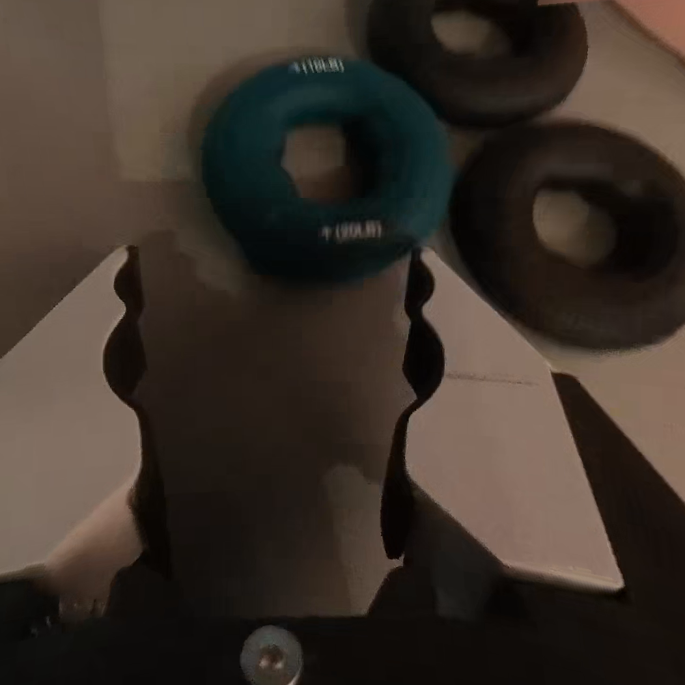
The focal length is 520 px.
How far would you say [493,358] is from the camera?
99 mm

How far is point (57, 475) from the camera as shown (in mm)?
70

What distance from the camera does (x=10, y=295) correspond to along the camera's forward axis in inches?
5.54

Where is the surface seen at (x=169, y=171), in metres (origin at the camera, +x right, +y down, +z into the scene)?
(-0.057, -0.056, 0.160)

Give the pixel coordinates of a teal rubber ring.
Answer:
(320, 166)

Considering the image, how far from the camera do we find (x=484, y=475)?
78mm

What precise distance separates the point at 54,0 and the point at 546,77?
0.572 feet

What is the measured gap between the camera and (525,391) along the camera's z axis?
92 millimetres

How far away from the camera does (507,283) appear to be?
0.16m

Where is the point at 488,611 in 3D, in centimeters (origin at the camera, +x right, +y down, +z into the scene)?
(1.7, 3.3, 7.1)

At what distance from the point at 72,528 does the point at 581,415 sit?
0.08 meters

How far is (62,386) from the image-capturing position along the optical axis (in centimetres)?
8.3

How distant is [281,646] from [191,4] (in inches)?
8.07

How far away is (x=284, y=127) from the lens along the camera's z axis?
159 millimetres
